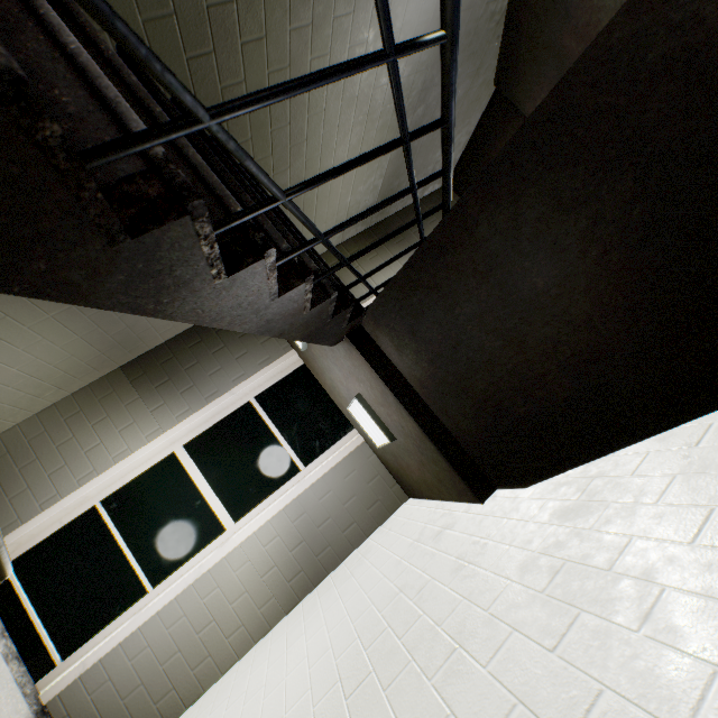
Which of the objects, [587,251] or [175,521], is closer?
[587,251]

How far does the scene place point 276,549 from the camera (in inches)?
138

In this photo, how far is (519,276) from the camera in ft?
6.01

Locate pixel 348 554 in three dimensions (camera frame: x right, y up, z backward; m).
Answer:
(-0.11, -1.97, -3.60)

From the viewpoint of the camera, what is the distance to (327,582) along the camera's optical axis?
131 inches

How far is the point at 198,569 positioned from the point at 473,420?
2.91 meters

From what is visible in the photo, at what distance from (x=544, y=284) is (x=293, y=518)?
10.3 feet

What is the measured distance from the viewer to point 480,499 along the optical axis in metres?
2.42

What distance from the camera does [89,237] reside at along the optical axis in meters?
0.69

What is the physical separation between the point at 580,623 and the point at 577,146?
71.2 inches

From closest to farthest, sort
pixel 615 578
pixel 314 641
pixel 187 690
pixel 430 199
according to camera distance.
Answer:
pixel 615 578 < pixel 314 641 < pixel 187 690 < pixel 430 199

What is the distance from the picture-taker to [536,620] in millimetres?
1249

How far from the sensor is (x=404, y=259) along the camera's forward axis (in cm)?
494

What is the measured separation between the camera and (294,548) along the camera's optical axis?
3537mm

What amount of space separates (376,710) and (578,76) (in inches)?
106

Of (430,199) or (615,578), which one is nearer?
(615,578)

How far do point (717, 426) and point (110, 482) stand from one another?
4.52m

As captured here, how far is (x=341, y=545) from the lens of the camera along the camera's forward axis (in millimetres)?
3619

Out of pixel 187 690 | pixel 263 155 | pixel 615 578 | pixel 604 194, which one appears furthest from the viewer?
pixel 187 690

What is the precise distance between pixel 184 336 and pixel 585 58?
3989mm

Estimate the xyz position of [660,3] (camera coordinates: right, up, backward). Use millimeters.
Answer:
(1083, 1277, -1291)

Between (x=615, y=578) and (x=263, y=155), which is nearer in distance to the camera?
(x=615, y=578)

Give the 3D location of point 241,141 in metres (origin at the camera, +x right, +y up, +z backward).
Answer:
(-0.84, 1.55, -2.57)
